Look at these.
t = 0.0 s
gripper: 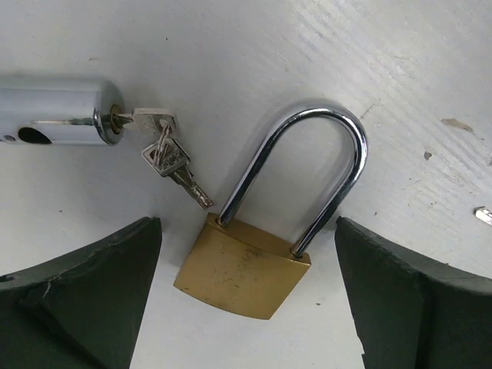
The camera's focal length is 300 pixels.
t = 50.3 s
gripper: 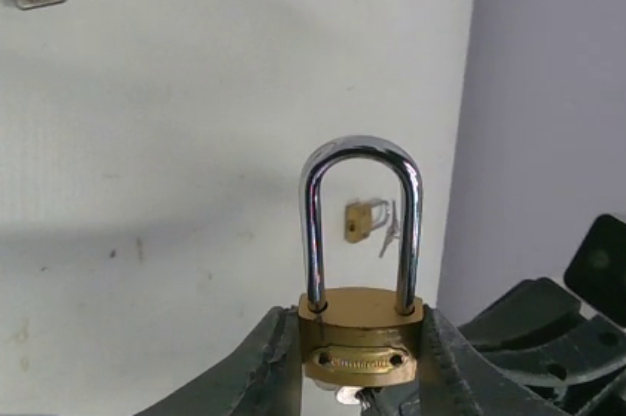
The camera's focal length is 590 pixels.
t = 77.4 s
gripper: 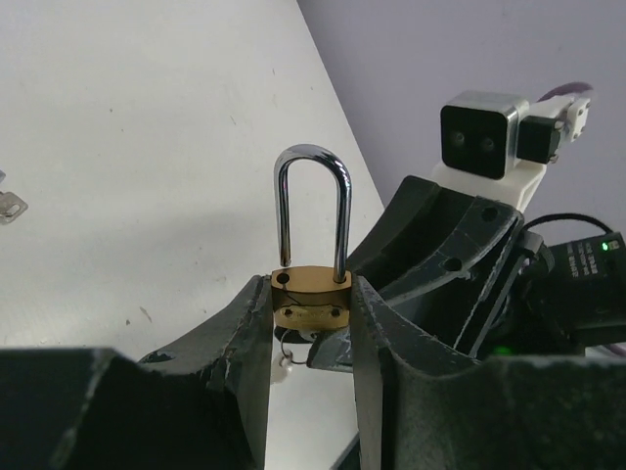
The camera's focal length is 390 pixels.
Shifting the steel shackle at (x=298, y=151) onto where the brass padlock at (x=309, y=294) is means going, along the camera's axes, 0.3 cm to the right, 4.5 cm down and 2.0 cm forward.
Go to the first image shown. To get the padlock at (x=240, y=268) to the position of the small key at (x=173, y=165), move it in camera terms 2.9 cm to the left, 5.0 cm up and 1.7 cm back.
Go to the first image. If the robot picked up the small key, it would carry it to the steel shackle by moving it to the right in the frame.
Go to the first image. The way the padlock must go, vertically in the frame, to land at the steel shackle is up.
